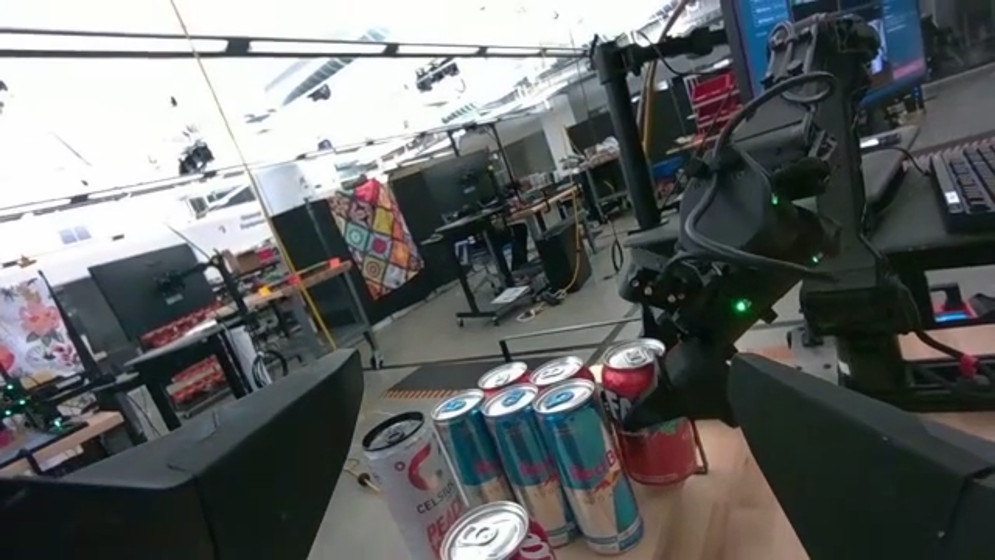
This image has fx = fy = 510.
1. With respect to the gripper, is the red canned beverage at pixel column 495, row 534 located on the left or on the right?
Left.
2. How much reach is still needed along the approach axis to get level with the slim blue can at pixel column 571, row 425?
22.7 centimetres.
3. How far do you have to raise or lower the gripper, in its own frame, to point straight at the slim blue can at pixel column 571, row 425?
17.6 centimetres down.
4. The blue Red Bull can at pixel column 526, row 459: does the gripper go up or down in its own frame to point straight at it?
Down.
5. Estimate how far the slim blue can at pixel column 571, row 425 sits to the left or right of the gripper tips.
4.2 centimetres to the right.
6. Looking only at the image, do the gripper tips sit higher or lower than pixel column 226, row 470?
Higher.
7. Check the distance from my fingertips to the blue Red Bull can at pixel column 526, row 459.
33.2 centimetres.
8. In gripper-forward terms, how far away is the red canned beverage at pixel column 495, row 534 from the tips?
12.7 centimetres.
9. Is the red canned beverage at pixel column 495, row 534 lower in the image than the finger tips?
Yes.
